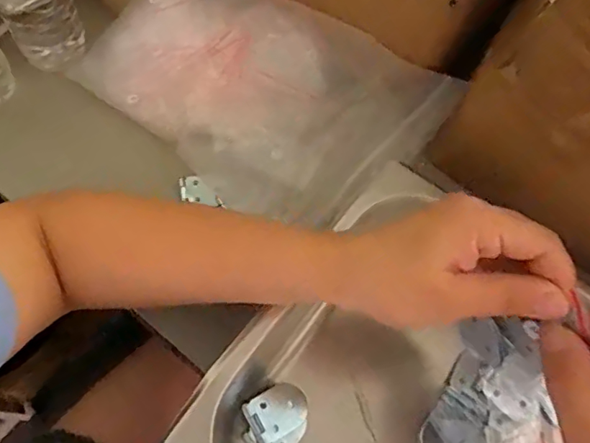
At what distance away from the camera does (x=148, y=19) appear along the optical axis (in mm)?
426

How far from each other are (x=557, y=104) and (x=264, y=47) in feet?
0.784

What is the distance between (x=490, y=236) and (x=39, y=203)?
272 millimetres

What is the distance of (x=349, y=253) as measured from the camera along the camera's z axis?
269mm

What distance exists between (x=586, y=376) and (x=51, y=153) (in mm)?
514

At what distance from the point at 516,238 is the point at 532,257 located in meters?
0.012

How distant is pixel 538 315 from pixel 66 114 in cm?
46.4

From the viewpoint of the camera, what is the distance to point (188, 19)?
1.415 ft

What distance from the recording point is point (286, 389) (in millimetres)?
364

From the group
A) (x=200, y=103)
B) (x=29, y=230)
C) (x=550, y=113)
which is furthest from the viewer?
(x=200, y=103)

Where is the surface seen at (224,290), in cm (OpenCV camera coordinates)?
(-4.7, 4.4, 31.6)

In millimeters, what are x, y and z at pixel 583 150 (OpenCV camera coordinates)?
(196, -50, 359)

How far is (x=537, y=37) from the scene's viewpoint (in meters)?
0.320

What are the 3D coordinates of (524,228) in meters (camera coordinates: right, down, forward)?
(0.109, 0.003, 0.250)

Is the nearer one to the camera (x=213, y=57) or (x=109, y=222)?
(x=109, y=222)

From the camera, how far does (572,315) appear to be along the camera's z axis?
0.836 feet

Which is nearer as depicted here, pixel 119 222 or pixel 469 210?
pixel 469 210

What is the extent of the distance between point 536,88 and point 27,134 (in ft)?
1.582

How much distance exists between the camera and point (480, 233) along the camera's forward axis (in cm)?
25.1

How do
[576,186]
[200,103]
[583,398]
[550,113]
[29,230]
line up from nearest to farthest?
1. [583,398]
2. [29,230]
3. [550,113]
4. [576,186]
5. [200,103]

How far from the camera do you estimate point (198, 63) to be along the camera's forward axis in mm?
441

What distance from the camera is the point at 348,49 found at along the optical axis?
0.417 meters

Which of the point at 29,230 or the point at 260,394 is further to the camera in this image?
the point at 260,394
